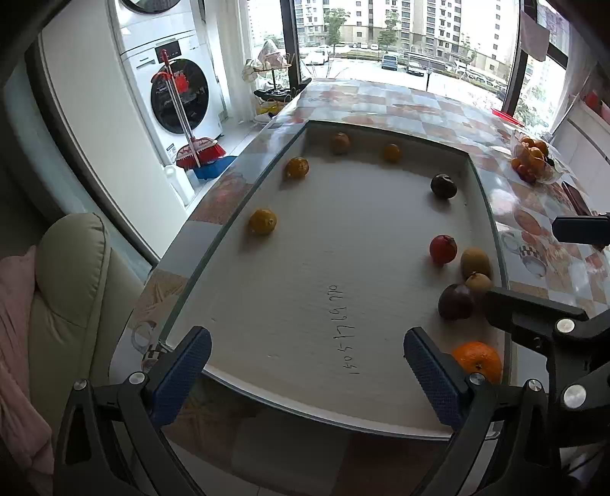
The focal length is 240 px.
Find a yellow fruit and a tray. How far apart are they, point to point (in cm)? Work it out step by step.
Yellow fruit: at (263, 221), depth ~ 19.0 cm
Tray: at (346, 257), depth ~ 18.1 cm
Offset in the image plane ~ 7.3 cm
Depth offset = 19.0 - 18.1 = 0.9 cm
Distance = sqrt(offset in the image plane**2 + depth offset**2) = sqrt(7.3**2 + 0.9**2) = 7.4 cm
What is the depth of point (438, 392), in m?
0.07
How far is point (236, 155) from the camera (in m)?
1.30
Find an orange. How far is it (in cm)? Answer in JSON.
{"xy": [475, 357], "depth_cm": 9.9}
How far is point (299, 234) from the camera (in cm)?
19.7
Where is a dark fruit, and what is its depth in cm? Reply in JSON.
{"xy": [441, 185], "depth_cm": 20.2}
